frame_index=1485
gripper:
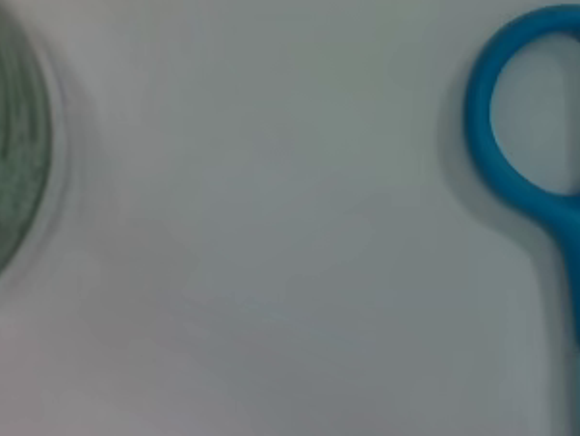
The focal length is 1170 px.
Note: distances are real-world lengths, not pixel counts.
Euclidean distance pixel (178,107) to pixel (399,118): 3.6 cm
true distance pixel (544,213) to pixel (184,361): 6.1 cm
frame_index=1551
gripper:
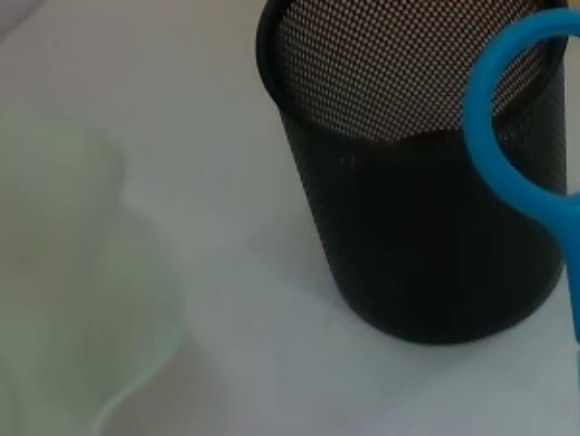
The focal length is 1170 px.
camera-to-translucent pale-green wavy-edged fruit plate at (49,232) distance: 38.2 cm
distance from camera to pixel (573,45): 42.0 cm
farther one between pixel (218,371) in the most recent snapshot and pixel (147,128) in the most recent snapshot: pixel (147,128) in the most recent snapshot
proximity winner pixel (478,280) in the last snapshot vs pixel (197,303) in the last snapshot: pixel (478,280) in the last snapshot
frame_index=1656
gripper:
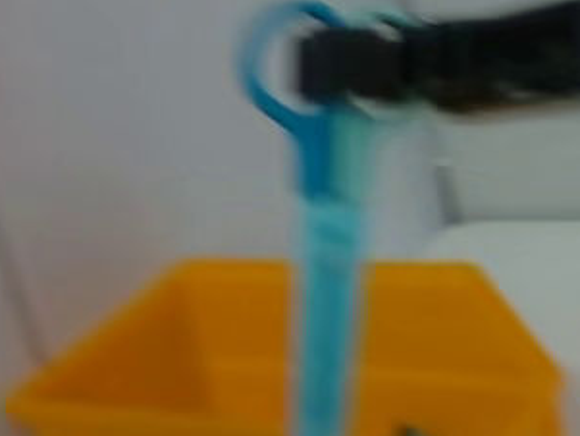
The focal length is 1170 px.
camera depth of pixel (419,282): 55.0 cm
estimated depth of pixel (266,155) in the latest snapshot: 73.8 cm
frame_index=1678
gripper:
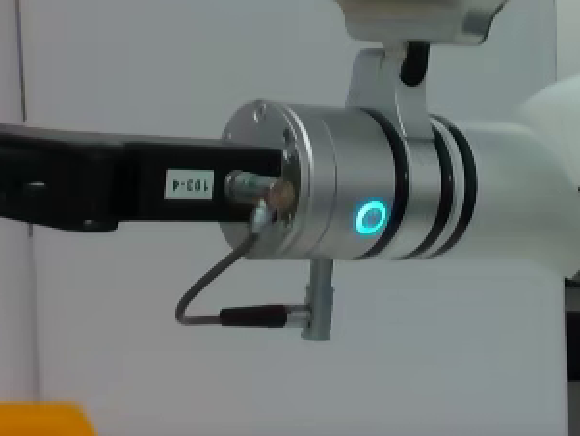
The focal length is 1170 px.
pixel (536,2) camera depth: 77.3 cm
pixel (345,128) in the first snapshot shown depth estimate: 18.8 cm
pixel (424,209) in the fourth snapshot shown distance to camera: 50.1 cm
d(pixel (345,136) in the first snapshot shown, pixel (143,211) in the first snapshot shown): 3.4 cm
